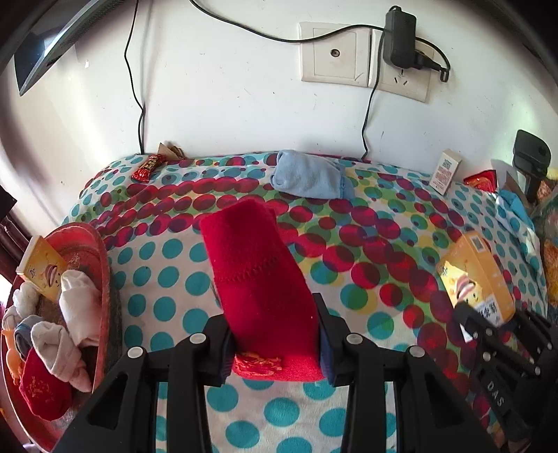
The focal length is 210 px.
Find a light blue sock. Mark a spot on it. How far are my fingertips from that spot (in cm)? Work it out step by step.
Where the fingertips would meet: pixel (275, 296), depth ~ 13.1 cm
Light blue sock: pixel (310, 174), depth ~ 22.5 cm
Ahead = object depth - fingertip depth = 22.5 - 13.1 = 9.4 cm
Right of the fingertips ~ 3.9 cm
Down from the fingertips ~ -10.7 cm
Straight-line distance = sqrt(ahead**2 + right**2 + down**2) = sqrt(9.4**2 + 3.9**2 + (-10.7)**2) = 14.8 cm
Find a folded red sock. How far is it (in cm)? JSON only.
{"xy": [258, 275], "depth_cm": 8.2}
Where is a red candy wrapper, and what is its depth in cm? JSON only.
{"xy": [148, 168], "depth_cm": 29.4}
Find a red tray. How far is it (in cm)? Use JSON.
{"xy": [99, 251], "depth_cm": 16.4}
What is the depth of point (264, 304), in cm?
8.3
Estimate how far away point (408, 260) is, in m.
0.184
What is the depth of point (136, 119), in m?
0.271
